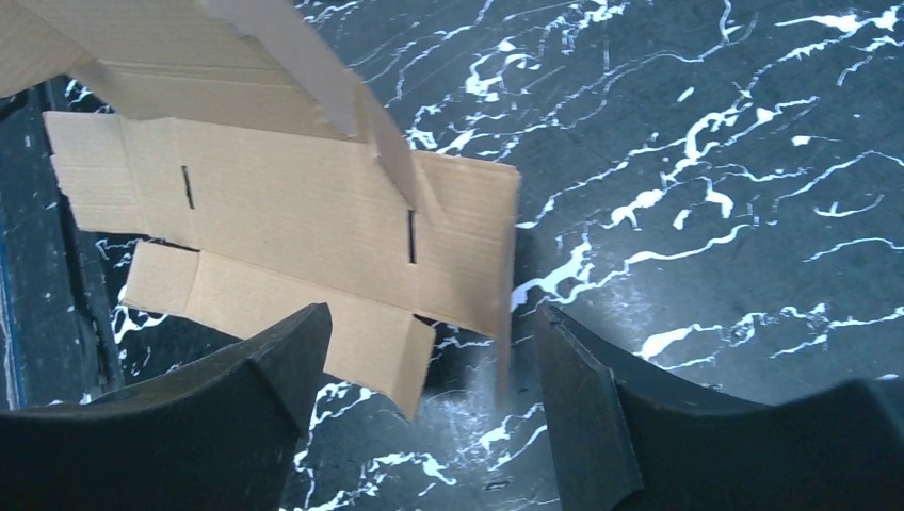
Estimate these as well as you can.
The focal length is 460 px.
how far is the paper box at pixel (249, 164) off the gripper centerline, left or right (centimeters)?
Left 10.9 centimeters.
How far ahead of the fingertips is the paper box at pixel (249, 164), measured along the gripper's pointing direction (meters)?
~0.134 meters.
